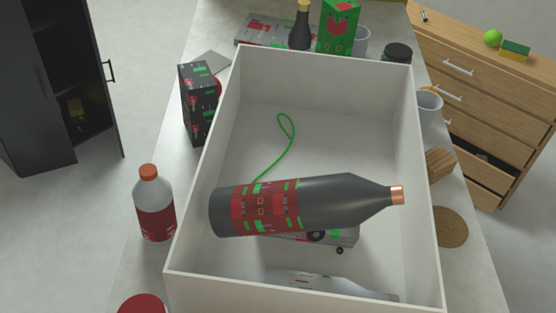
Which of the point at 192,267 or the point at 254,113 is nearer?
the point at 192,267

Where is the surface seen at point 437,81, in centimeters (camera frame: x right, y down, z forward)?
(69.9, -33.0, 201.8)

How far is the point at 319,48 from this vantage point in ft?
4.209

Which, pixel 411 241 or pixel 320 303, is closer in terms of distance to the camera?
pixel 320 303

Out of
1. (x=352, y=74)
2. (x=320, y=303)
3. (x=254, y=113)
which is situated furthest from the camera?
(x=254, y=113)

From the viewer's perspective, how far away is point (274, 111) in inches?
45.89

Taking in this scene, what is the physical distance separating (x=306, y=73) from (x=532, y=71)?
3.745 feet

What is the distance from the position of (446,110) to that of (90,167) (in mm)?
1665

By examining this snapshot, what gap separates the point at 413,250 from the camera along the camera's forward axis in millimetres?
822

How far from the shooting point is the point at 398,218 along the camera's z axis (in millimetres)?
954

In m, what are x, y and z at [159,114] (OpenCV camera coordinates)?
(-0.634, -0.224, 2.474)

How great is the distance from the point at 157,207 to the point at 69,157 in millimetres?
1555

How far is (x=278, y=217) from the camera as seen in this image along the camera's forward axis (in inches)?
28.58

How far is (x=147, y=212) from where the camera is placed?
0.797 m

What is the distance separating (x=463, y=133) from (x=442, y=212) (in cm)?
121.9

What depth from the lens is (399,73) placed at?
106.8 centimetres

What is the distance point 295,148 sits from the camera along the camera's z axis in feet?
3.535

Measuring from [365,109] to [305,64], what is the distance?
0.649 feet

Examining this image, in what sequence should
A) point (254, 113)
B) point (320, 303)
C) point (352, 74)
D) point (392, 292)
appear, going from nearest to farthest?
1. point (320, 303)
2. point (392, 292)
3. point (352, 74)
4. point (254, 113)

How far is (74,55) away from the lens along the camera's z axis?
2232 millimetres

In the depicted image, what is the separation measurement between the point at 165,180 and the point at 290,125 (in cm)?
41.3

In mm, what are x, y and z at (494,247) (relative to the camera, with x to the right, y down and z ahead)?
(947, 397, 2015)

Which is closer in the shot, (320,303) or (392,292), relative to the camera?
(320,303)
